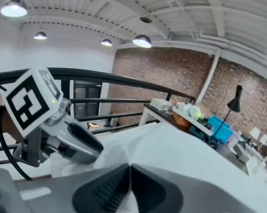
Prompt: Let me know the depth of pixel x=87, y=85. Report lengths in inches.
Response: It's roughly 222.4 in from the lens.

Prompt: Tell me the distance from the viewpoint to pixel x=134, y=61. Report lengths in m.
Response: I'd estimate 4.486 m.

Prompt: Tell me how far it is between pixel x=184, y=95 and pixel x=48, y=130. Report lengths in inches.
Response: Somewhere around 84.3 in.

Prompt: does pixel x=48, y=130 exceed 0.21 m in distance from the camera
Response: No.

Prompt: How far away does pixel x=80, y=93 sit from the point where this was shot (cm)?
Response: Roughly 558.5 cm from the viewpoint.

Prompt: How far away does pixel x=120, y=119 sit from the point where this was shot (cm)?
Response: Depth: 523.3 cm.

